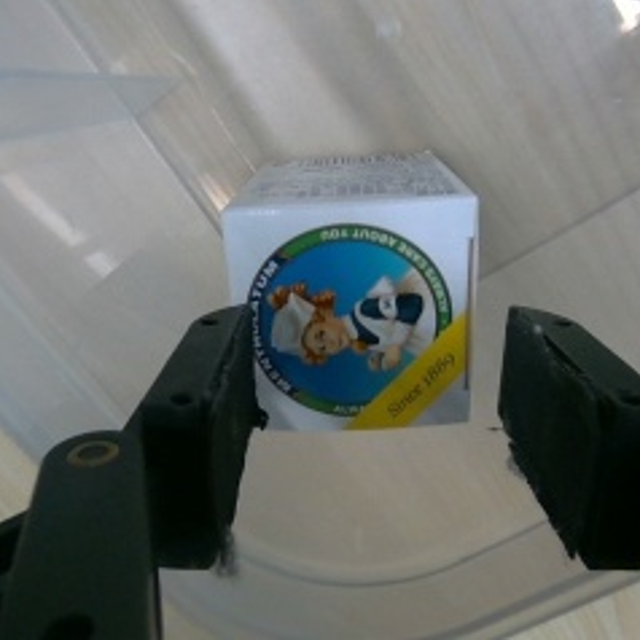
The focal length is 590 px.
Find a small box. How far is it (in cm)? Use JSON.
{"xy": [348, 229], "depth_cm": 8.9}
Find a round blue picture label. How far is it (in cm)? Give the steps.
Pixel: (348, 297)
Opposite edges: (268, 378), (410, 243)
Size in the image = sqrt((410 - 268)**2 + (378 - 243)**2) = 196 px
True size ~ 3.2 cm
Distance from the camera = focal length * true size / size in the image = 590 * 3.2 / 196 = 9.6 cm
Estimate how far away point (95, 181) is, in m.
0.164
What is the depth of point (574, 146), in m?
0.160
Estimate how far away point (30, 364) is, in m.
0.186
